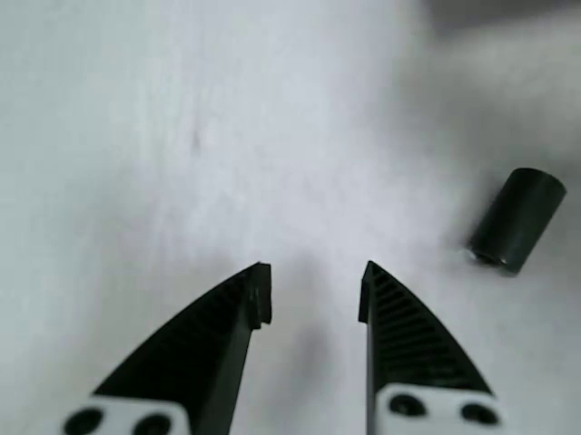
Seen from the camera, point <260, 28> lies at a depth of 7.8 in.
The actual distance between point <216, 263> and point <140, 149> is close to 2.7 in.
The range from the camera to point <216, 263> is 6.6 in.
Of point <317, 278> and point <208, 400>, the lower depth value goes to point <208, 400>.
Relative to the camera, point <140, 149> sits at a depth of 7.6 in.
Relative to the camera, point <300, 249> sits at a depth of 6.3 in.
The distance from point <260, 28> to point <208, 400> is 6.9 in.
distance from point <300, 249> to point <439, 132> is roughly 2.8 in
